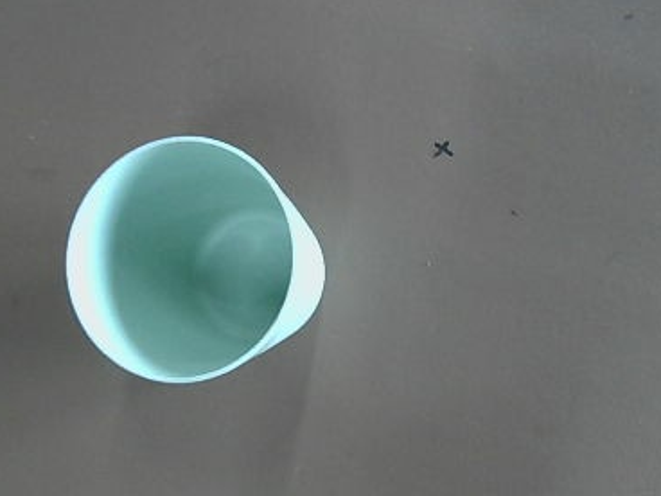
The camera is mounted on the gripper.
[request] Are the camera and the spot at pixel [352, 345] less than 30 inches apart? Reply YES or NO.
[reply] YES
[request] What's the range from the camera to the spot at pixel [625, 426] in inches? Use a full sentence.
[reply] The scene depth at the spot at pixel [625, 426] is 12.0 inches.
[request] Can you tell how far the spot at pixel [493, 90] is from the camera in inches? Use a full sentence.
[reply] The distance between the lens and the spot at pixel [493, 90] is 12.8 inches.
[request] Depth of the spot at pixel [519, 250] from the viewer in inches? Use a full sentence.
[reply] The scene depth at the spot at pixel [519, 250] is 12.5 inches.
